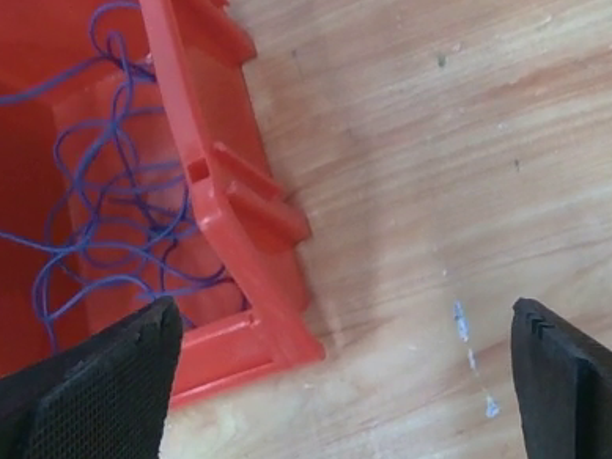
farther one between point (13,22) and point (589,223): point (13,22)
farther from lens, point (293,91) or point (526,392): point (293,91)
estimated 3D distance, point (589,223) to point (10,244): 22.3 centimetres
point (35,2) camera distance: 28.2 centimetres
point (180,269) depth value: 29.3 centimetres
estimated 3D distance, point (293,91) to point (13,22): 11.7 centimetres
